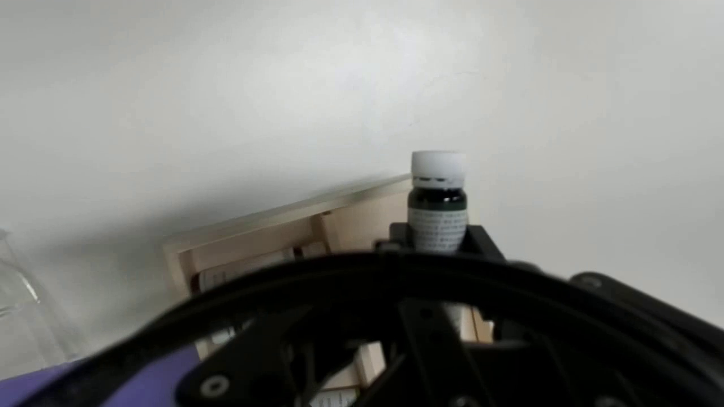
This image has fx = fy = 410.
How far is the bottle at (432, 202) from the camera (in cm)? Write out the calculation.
Real size: about 2.2 cm
Endpoints: (408, 202), (466, 202)
Size in the image = 466 - 408 = 58 px
Distance from the camera = focal length * real size / size in the image = 410 * 2.2 / 58 = 15.6 cm
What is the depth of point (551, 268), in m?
0.301
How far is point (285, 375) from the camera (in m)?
0.086
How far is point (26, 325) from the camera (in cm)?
24.5
